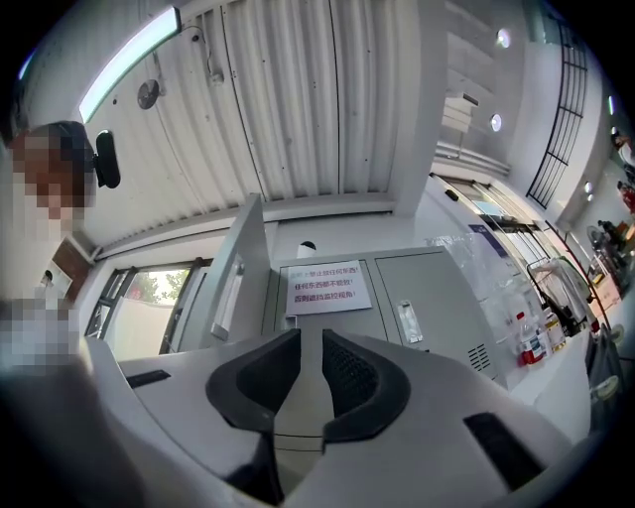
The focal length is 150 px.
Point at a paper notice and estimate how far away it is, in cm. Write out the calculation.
Position in the image: (327, 289)
Opposite edges: (287, 292), (366, 283)
Size in the image = √((366 - 287)² + (292 - 283)²) = 80 px
True size ≈ 21.3 cm
Depth = focal length · true size / size in the image = 150 · 21.3 / 80 = 39.9 cm
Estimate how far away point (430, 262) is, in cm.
41.0
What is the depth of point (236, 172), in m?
1.17
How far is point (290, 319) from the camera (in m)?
0.34
